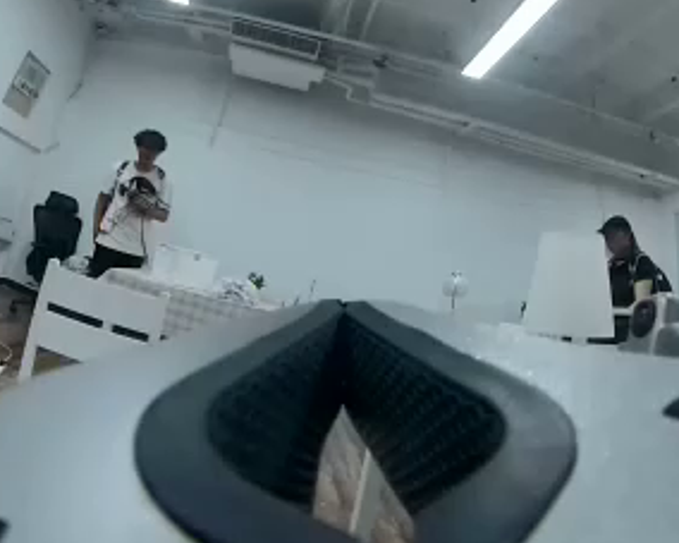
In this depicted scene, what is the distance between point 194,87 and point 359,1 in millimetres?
2039

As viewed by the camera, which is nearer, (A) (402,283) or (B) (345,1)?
(B) (345,1)

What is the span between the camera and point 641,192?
456.9 centimetres

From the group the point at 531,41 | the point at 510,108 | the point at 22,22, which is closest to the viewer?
the point at 22,22

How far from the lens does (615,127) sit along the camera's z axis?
13.790 feet

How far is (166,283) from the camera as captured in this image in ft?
6.619

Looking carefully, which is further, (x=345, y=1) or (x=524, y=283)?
(x=524, y=283)

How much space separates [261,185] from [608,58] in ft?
13.871

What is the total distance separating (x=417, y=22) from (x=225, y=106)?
2274mm

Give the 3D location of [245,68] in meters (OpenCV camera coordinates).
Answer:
(-1.003, -2.013, 3.198)

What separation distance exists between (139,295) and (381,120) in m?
3.477

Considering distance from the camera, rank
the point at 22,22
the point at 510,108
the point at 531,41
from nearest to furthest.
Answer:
the point at 22,22 → the point at 531,41 → the point at 510,108

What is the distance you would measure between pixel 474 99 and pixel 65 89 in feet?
15.776

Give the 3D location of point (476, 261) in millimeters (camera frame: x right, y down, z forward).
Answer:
(1549, -51, 4068)

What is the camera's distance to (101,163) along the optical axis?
3.303 m

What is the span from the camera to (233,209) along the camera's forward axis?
358.6 centimetres

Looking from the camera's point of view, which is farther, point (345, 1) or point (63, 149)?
point (63, 149)

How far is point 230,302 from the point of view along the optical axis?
80.33 inches

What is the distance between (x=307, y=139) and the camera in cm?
366.8

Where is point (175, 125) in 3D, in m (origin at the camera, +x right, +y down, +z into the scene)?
(-1.771, -1.442, 3.413)

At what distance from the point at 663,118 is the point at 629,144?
64.9cm

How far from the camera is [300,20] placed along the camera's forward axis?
10.091 feet

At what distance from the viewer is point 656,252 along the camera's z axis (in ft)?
15.247
